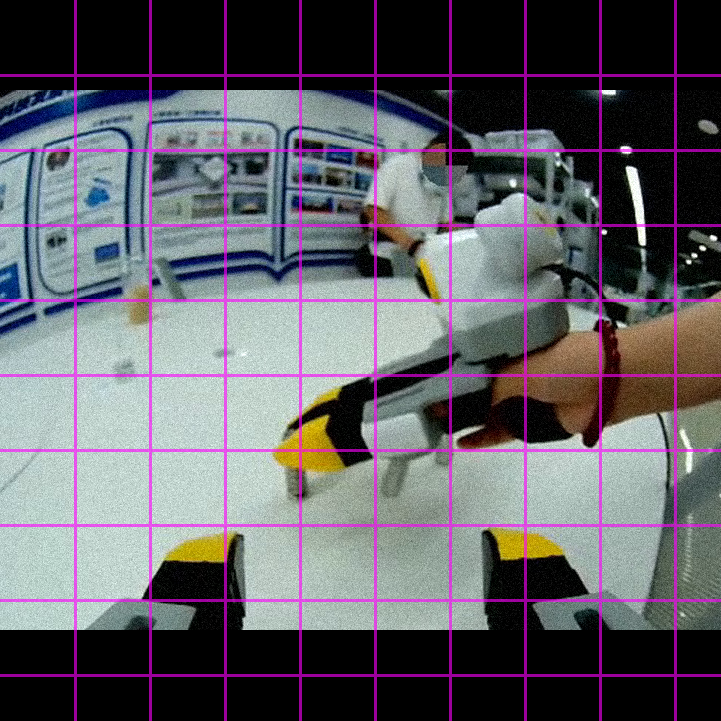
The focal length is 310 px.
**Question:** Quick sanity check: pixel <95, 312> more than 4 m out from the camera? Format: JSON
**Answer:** {"estimate": false}

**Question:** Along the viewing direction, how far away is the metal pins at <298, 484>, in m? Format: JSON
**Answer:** {"estimate_m": 0.212}

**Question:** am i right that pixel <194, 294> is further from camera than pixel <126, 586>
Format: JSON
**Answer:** {"estimate": true}

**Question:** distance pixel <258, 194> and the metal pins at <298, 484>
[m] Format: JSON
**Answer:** {"estimate_m": 2.277}

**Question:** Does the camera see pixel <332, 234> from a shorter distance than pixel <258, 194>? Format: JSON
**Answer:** {"estimate": false}

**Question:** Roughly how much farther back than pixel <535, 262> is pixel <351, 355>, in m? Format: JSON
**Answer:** {"estimate_m": 0.377}

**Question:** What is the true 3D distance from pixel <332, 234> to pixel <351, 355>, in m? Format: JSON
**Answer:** {"estimate_m": 2.237}

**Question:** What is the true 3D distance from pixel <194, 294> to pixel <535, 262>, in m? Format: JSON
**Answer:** {"estimate_m": 2.240}

